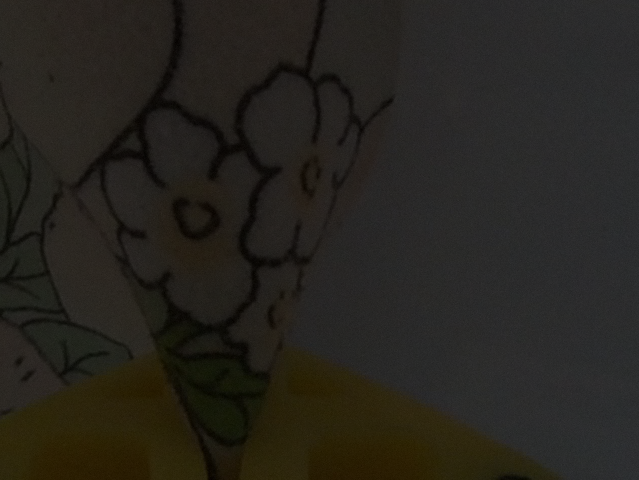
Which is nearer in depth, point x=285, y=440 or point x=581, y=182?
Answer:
That would be point x=285, y=440.
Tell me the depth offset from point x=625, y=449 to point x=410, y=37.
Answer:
I'd say -0.026 metres.
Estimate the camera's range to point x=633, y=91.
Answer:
0.112 metres, roughly.
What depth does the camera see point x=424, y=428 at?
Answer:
Its depth is about 0.077 metres.
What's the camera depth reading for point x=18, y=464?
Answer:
Approximately 0.065 metres.
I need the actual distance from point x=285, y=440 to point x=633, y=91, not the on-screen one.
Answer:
roughly 0.072 metres
